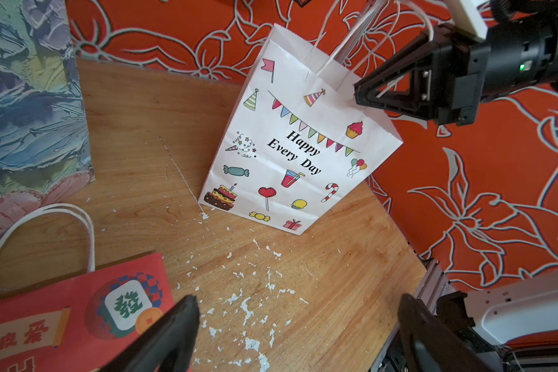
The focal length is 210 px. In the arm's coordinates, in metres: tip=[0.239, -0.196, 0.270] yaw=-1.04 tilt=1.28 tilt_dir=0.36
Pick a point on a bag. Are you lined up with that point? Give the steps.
Bag: at (303, 144)
Where the gripper would land if it went straight down: (187, 365)
Gap right in the picture ≈ 0.047 m
Gap up in the picture ≈ 0.216 m
Picture right, in the arm's axes = (cos(yaw), sin(yaw)) = (cos(-1.04), sin(-1.04)) = (0.506, -0.862)
Picture up, in the arm's axes = (-sin(yaw), cos(yaw)) = (0.862, 0.506)
Move = gap right × picture right + gap up × picture up = 0.047 × (0.506, -0.862) + 0.216 × (0.862, 0.506) = (0.210, 0.069) m
Goal = tip + move = (0.239, -0.196) + (0.210, 0.069) = (0.449, -0.127) m
Length of the move = √(0.210² + 0.069²) = 0.221 m
Lined up (within 0.02 m)? 0.221 ≥ 0.02, so no
